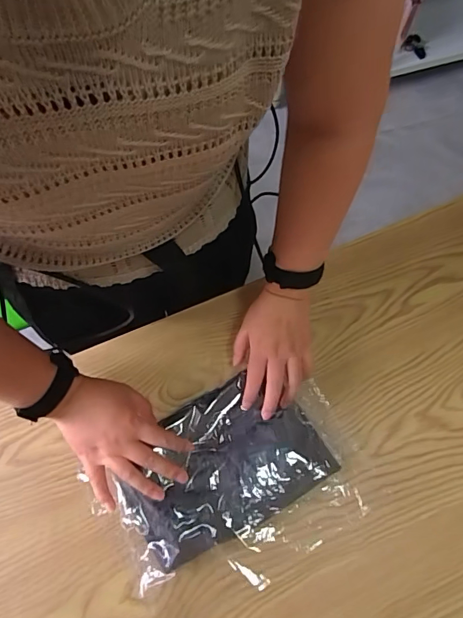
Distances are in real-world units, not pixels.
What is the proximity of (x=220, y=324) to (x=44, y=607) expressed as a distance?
0.37m

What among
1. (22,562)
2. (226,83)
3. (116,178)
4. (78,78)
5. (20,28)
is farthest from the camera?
(22,562)

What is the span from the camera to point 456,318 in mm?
595

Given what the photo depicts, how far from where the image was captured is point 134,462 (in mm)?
455

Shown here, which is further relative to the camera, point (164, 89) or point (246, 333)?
point (246, 333)

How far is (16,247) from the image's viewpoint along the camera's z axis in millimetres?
360

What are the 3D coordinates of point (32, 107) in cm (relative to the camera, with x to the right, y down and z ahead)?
(-9.2, -9.4, 19.8)

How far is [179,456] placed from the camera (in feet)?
1.58

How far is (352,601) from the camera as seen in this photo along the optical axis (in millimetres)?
462

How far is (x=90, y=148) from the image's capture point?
0.23m

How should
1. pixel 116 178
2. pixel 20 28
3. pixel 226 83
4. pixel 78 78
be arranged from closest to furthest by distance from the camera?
pixel 20 28, pixel 78 78, pixel 226 83, pixel 116 178

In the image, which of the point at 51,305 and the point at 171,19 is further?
the point at 51,305

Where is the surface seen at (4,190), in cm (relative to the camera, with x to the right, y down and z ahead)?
(-12.2, -6.4, 22.9)

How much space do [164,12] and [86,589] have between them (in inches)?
20.73

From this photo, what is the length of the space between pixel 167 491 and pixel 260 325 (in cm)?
20.8

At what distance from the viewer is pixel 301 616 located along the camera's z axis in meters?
0.46

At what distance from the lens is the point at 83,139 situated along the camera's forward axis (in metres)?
0.22

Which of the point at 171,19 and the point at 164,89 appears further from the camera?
the point at 164,89

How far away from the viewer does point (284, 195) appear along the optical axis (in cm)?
42.6

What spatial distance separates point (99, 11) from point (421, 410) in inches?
20.98

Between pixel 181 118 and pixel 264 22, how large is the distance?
0.205ft

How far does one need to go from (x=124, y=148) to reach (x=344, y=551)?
0.47 meters

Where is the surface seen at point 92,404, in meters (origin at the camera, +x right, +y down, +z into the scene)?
(-0.143, 0.099, 0.441)
